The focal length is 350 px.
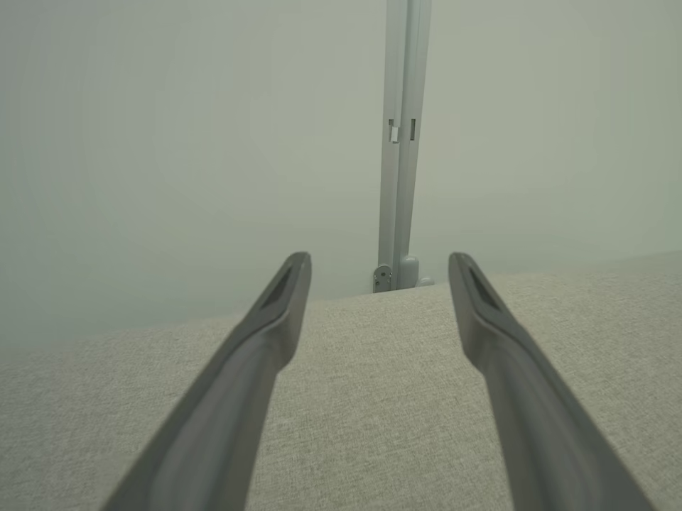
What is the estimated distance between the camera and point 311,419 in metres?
0.212

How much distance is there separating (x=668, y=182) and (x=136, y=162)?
1072 mm

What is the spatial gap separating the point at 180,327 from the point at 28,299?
0.416 m

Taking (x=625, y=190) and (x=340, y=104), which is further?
(x=625, y=190)

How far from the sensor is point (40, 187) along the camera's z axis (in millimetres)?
486

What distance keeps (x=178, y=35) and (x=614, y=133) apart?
78.5cm

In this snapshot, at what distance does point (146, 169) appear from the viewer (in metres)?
0.503

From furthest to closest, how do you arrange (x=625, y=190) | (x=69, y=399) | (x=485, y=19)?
(x=625, y=190)
(x=485, y=19)
(x=69, y=399)

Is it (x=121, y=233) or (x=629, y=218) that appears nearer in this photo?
(x=121, y=233)

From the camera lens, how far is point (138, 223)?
1.755ft

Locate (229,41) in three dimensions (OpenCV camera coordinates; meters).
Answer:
(-0.147, -0.283, 0.455)

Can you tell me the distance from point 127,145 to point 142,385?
0.373 metres

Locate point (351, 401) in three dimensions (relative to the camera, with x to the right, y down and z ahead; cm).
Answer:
(0.7, 9.3, 22.2)

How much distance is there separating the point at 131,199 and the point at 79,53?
190 millimetres

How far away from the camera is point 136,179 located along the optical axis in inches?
19.95

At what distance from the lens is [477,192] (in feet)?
2.110

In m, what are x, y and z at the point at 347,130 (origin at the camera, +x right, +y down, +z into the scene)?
(0.011, -0.195, 0.535)

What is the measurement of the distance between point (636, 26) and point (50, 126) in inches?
37.28

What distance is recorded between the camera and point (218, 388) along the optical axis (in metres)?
0.067

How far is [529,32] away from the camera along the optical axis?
1.732 ft

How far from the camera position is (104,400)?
23.3 cm

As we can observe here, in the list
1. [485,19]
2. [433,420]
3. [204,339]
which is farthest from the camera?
[485,19]

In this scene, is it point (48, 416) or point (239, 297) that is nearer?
point (48, 416)
